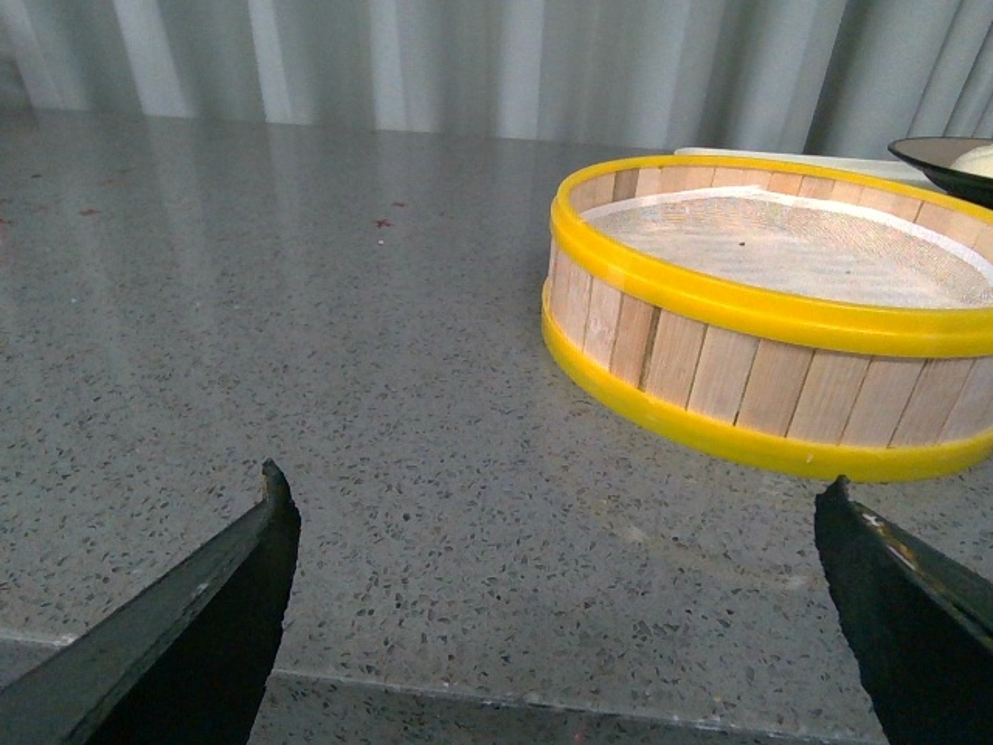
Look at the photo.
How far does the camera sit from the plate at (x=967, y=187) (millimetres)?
330 millimeters
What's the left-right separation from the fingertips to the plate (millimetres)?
246 millimeters to the right
